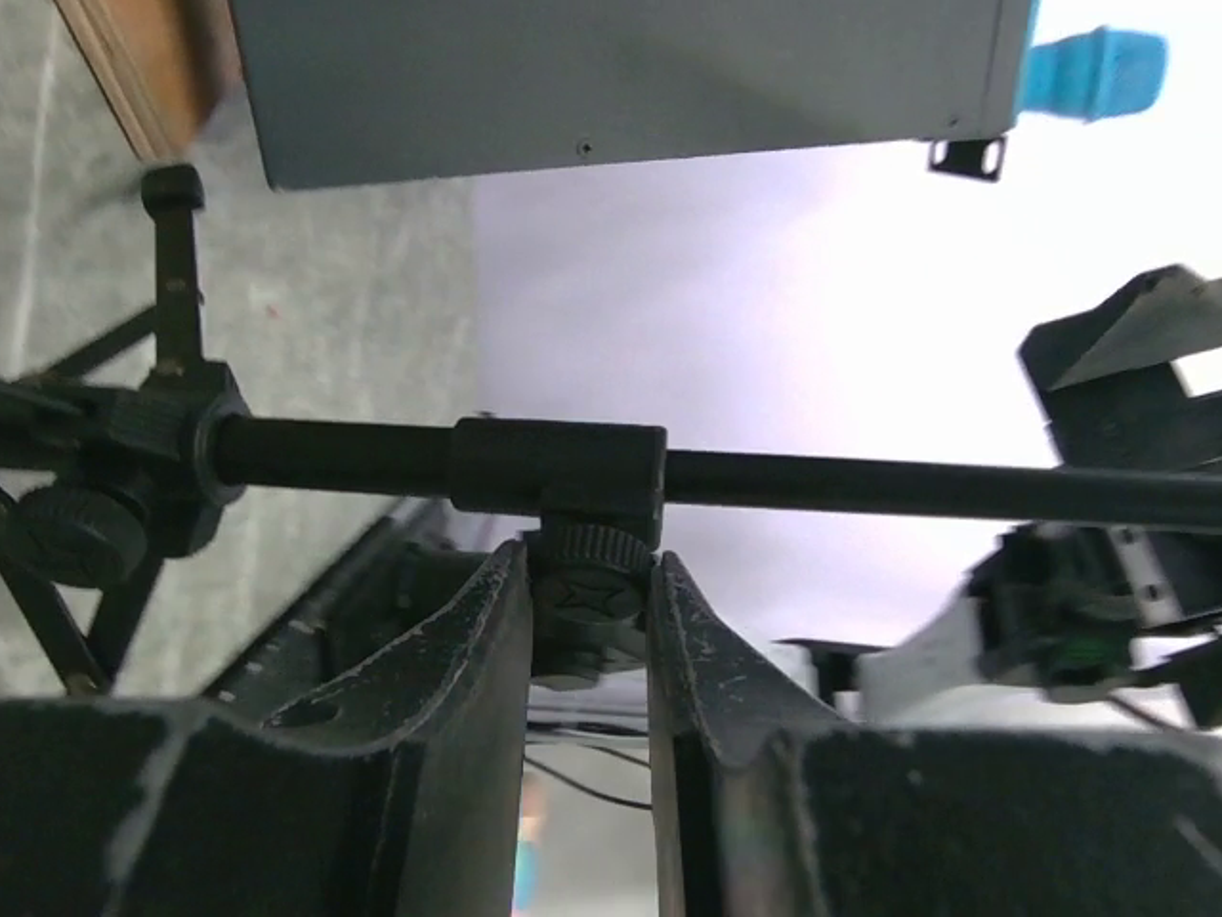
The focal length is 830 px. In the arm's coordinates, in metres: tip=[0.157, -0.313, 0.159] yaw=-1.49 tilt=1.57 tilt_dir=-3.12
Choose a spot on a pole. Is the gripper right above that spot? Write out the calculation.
Pole: pixel (890, 488)
Spot straight below the gripper: (594, 560)
Offset right in the picture ≈ 0.009 m
Offset up in the picture ≈ -0.011 m (as if seen from straight overhead; perspective puts the point's pixel above the landing spot)
Picture right, in the arm's axes = (cos(yaw), sin(yaw)) = (cos(-1.49), sin(-1.49)) = (0.081, -0.997)
Picture up, in the arm's axes = (-sin(yaw), cos(yaw)) = (0.997, 0.081)
Move = offset right · picture right + offset up · picture up = 0.009 · (0.081, -0.997) + (-0.011) · (0.997, 0.081) = (-0.010, -0.010) m
New position = tip + move = (0.157, -0.313) + (-0.010, -0.010) = (0.147, -0.323) m
Length of the move = √((-0.010)² + (-0.010)²) = 0.014 m
Lined up (within 0.02 m)? 0.014 < 0.02, so yes
